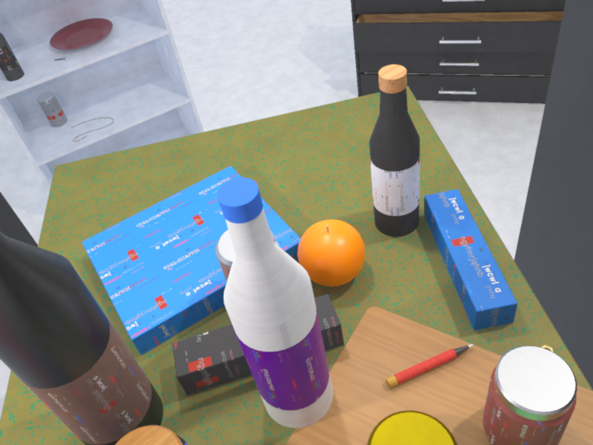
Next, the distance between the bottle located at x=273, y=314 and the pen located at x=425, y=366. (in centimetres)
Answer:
23.2
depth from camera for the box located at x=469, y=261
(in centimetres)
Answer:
65.6
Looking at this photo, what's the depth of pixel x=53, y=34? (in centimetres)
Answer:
208.4
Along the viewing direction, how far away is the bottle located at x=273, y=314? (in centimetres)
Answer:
44.9
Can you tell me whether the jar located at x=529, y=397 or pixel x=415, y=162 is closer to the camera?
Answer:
jar located at x=529, y=397
